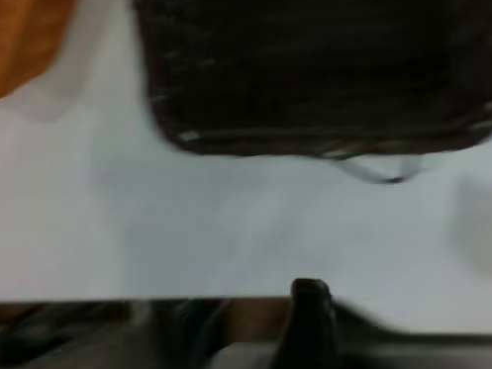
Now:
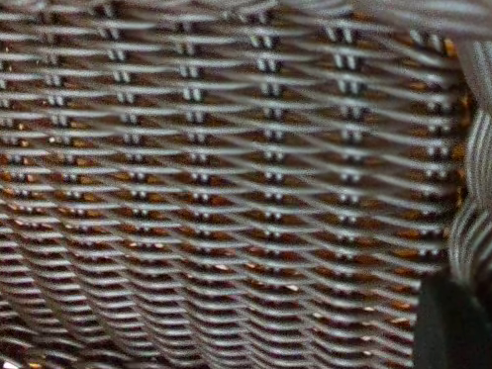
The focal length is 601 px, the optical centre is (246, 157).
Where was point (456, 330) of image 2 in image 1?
on the gripper
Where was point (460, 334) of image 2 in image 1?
on the gripper
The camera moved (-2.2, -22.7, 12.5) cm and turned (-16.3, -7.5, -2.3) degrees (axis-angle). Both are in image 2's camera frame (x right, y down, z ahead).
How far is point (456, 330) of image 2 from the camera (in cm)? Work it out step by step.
In image 1: it moves with the camera, so can't triangulate
Estimated depth ≈ 10.0 cm
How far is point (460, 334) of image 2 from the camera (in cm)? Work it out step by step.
In image 1: it moves with the camera, so can't triangulate
Estimated depth ≈ 9.9 cm
